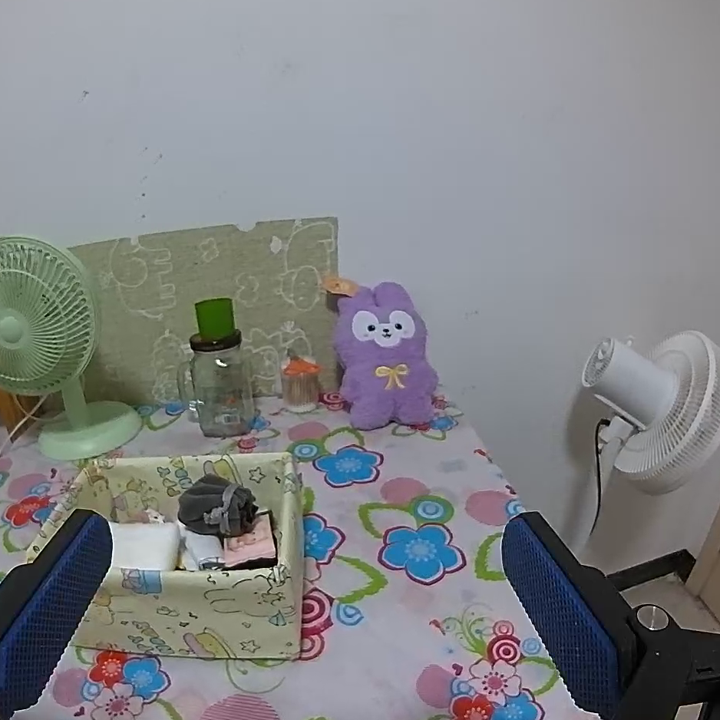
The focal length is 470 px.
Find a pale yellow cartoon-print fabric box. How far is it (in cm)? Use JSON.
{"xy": [186, 609], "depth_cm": 28.1}
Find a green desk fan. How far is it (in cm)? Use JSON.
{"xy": [33, 338], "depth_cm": 50.6}
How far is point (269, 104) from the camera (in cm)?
61.8
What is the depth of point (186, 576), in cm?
27.0
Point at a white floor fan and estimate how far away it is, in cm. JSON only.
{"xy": [662, 406], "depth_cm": 59.5}
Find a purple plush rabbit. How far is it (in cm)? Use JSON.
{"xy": [385, 357], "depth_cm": 63.7}
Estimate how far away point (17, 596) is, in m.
0.07
